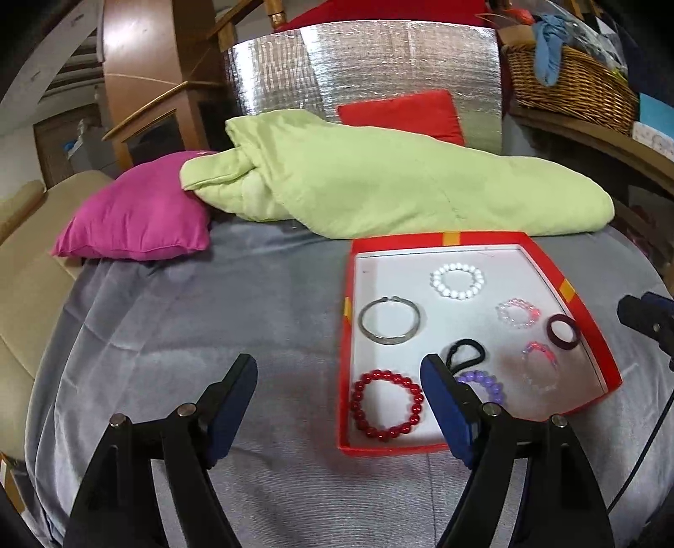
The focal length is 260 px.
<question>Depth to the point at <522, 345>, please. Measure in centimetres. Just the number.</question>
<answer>20.3</answer>
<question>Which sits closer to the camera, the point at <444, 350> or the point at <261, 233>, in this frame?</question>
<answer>point at <444, 350></answer>
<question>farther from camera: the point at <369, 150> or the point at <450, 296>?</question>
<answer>point at <369, 150></answer>
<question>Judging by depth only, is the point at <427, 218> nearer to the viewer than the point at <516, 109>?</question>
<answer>yes</answer>
